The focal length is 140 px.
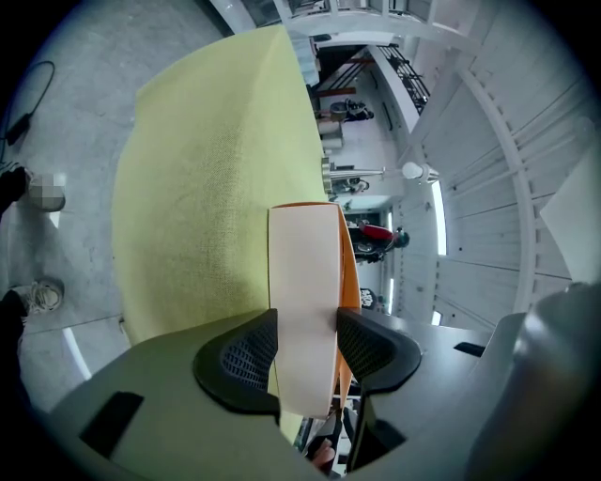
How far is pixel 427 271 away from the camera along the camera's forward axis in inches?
105.36

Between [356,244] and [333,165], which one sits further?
[333,165]

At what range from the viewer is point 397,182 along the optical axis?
3698 mm

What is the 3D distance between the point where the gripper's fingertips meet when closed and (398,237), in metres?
1.769

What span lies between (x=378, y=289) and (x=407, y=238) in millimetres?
4455

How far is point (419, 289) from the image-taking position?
9.841 feet

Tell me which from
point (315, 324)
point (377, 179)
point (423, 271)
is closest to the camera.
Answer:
point (315, 324)

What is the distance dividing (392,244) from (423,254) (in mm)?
2421

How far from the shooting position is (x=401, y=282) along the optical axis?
417.1 cm

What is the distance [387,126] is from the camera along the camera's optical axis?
3.530 m

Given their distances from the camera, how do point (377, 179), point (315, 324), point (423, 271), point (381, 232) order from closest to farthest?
1. point (315, 324)
2. point (381, 232)
3. point (423, 271)
4. point (377, 179)

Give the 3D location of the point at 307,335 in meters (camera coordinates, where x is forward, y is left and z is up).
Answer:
(0.087, -0.002, -0.066)

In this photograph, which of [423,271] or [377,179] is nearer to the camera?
[423,271]

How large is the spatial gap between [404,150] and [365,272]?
4.315m

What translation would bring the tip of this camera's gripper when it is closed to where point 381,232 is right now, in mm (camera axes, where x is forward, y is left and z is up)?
(1362, -851, 138)

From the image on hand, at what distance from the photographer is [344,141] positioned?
12.803 feet

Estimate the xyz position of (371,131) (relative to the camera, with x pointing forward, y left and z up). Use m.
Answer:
(3.679, -2.148, 3.495)

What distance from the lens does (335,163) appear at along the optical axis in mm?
4025

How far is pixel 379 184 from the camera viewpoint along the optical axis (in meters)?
3.835

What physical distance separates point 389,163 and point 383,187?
803mm

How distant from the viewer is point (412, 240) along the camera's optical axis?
349.5 cm

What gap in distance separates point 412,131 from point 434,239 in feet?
8.047

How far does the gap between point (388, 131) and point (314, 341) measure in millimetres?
5672

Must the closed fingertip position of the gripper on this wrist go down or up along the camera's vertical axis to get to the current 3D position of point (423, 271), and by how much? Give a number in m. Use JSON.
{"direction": "down", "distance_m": 0.723}

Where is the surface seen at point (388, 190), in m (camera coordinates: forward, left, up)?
(3.799, -2.518, 1.506)

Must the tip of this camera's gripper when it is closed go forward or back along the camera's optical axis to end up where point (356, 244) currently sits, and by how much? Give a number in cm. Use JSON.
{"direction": "forward", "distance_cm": 141.6}
